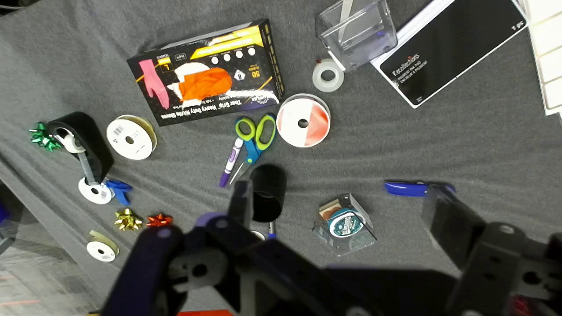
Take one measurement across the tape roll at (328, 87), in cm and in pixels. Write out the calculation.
Actual size ~ 5.9 cm
Opposite edges: (316, 63), (337, 89)
Apparent size = sqrt((337 - 316)**2 + (89 - 63)**2) = 33 px
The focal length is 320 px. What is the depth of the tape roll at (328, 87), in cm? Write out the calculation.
Depth = focal length * actual size / apparent size = 320 * 5.9 / 33 = 57.2 cm
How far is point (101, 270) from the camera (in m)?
1.00
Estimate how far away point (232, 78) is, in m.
0.54
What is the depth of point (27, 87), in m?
0.68
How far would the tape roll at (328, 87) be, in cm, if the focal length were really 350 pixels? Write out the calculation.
Depth = focal length * actual size / apparent size = 350 * 5.9 / 33 = 62.6 cm
